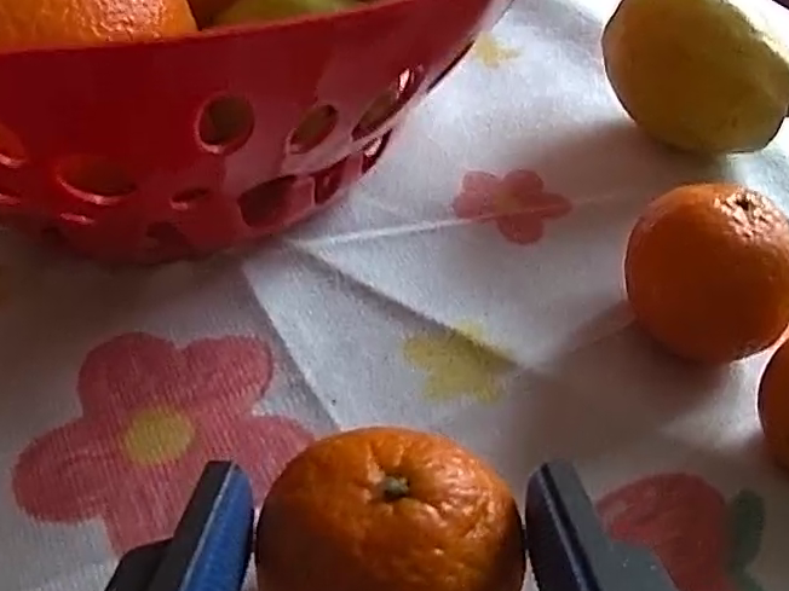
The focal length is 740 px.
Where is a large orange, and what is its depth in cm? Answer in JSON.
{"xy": [385, 534], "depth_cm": 10.2}
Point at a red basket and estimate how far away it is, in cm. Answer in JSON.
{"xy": [203, 142], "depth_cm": 13.4}
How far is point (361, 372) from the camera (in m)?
0.17
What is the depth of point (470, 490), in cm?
11.0
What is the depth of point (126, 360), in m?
0.17
